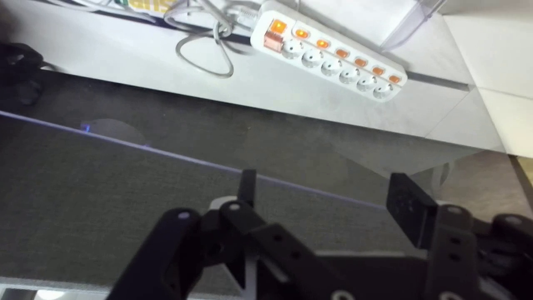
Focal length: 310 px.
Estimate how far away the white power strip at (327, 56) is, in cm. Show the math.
Physical size ≈ 8.1 cm
Edges: (318, 76), (338, 33)
Size in the image = sqrt((338 - 318)^2 + (76 - 33)^2) = 47 px
Depth = focal length * physical size / size in the image = 310 * 8.1 / 47 = 53.4 cm
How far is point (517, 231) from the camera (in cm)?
10.7
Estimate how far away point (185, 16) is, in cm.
52.9
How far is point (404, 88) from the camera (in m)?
0.65
